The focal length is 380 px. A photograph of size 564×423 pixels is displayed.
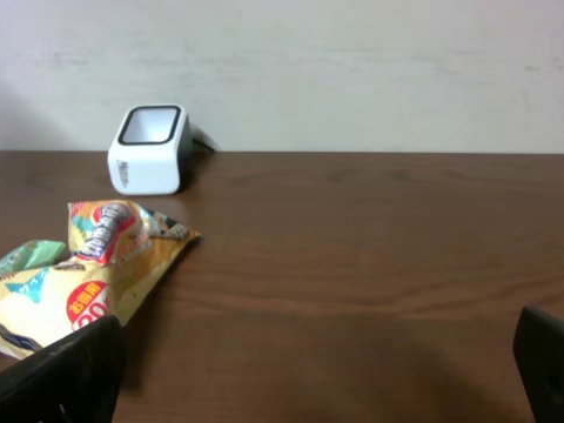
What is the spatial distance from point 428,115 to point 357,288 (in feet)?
1.146

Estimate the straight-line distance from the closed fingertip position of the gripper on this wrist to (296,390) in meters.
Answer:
0.189

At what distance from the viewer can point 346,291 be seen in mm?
338

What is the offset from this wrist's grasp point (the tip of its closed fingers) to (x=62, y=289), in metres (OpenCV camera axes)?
(-0.142, 0.014, 0.151)

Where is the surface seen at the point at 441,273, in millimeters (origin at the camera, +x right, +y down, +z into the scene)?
(151, 58, 349)

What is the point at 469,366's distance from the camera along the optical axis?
26.4 cm

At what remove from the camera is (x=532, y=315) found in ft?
0.273

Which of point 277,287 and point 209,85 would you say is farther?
point 209,85

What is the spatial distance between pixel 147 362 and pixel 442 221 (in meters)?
0.327

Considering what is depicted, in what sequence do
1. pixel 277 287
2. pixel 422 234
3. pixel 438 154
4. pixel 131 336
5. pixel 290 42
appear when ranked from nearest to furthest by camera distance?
pixel 131 336, pixel 277 287, pixel 422 234, pixel 290 42, pixel 438 154

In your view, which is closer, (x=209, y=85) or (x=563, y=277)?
(x=563, y=277)

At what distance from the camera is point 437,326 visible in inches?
11.70

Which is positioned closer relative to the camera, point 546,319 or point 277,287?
point 546,319

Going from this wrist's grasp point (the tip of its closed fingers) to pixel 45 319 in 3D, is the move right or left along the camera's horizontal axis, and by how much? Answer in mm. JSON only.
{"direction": "left", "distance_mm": 148}

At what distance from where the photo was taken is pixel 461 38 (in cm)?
50.7

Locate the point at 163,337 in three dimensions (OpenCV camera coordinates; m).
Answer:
(-0.093, 0.100, 0.311)

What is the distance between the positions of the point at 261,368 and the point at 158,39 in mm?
485

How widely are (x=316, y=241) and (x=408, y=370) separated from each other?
0.170 metres

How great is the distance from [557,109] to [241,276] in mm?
531

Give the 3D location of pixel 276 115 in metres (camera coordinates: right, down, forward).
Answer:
(-0.007, -0.149, 0.596)

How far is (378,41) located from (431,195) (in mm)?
231

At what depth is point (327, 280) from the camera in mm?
353

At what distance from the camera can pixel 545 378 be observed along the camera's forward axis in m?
0.079

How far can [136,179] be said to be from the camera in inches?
19.74

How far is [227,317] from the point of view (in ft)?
1.061

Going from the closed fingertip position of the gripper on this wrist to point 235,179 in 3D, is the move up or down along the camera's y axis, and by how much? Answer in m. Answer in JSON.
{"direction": "up", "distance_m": 0.080}

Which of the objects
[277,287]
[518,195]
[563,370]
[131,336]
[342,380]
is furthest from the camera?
[518,195]
